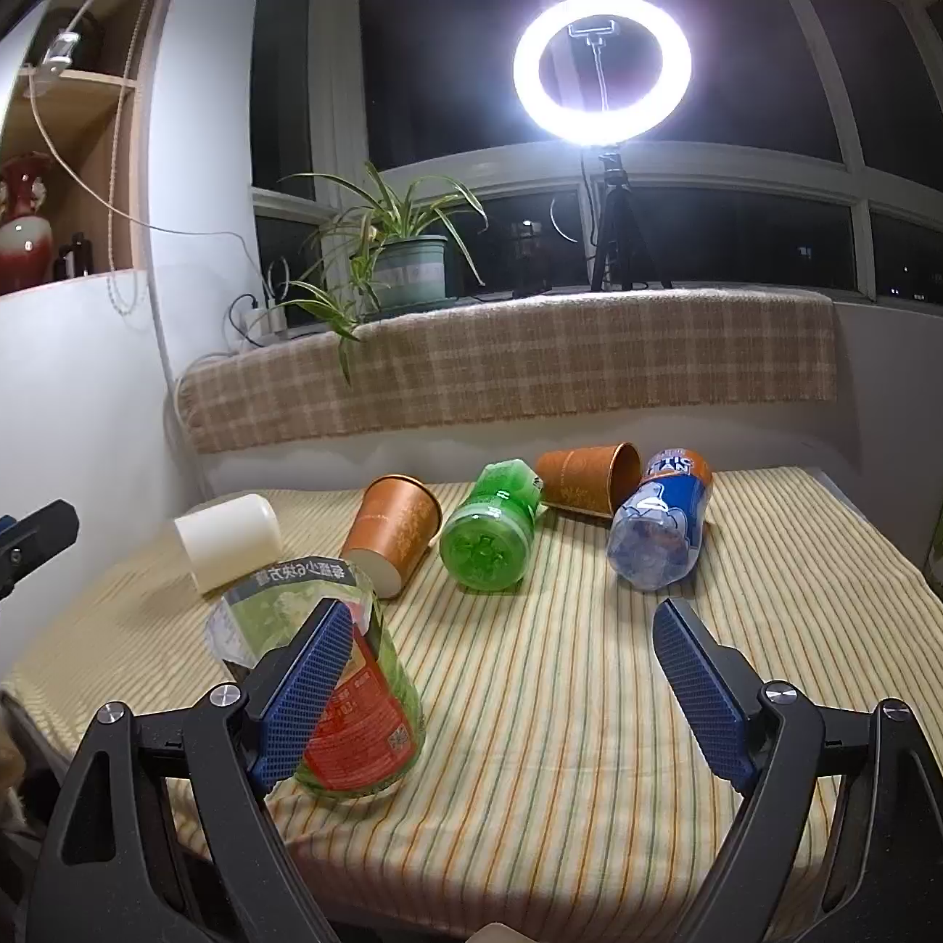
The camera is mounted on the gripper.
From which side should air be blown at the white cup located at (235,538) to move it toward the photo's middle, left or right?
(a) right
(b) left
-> (b) left
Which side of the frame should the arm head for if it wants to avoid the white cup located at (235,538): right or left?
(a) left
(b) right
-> (b) right
